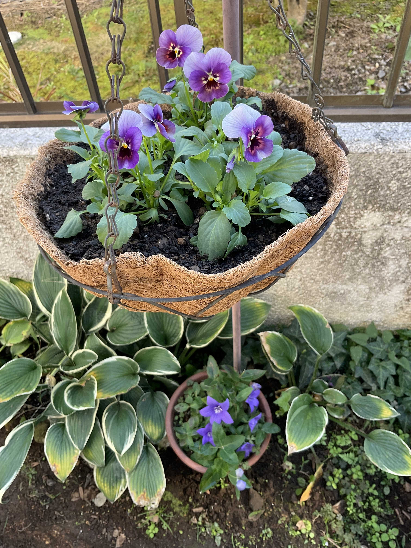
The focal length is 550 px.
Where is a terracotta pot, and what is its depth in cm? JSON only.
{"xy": [175, 441], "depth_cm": 99.9}
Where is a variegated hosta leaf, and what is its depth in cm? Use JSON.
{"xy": [147, 479], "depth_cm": 97.7}
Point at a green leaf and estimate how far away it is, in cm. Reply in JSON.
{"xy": [64, 323], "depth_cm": 102.7}
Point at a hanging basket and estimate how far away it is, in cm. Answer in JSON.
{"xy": [167, 271], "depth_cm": 56.0}
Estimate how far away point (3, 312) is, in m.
1.084
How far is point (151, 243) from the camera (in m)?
0.631
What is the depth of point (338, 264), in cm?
107.6
